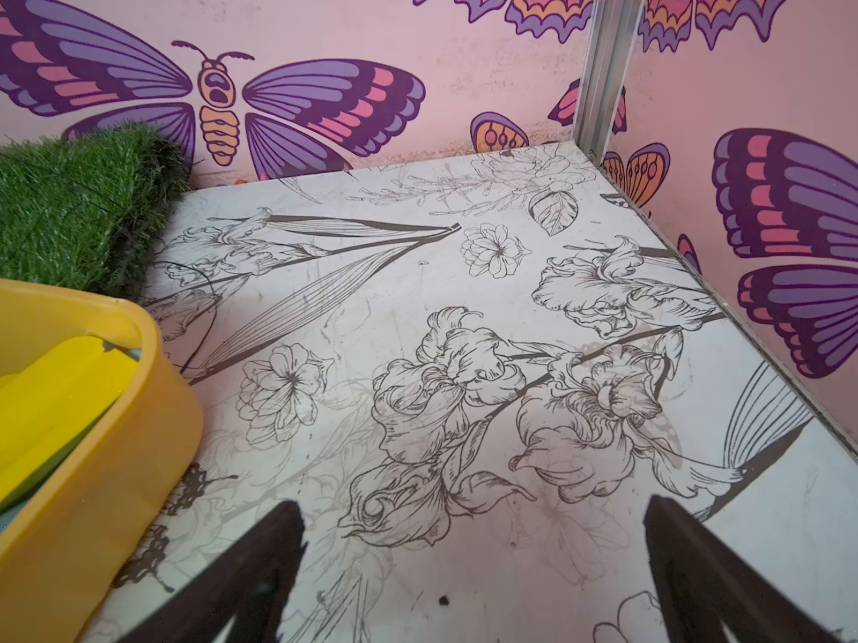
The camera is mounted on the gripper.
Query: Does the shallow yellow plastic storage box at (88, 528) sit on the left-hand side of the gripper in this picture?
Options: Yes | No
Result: Yes
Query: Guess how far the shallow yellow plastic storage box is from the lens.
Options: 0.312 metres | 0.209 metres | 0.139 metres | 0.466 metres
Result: 0.139 metres
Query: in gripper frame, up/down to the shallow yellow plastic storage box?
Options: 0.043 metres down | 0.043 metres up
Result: 0.043 metres down
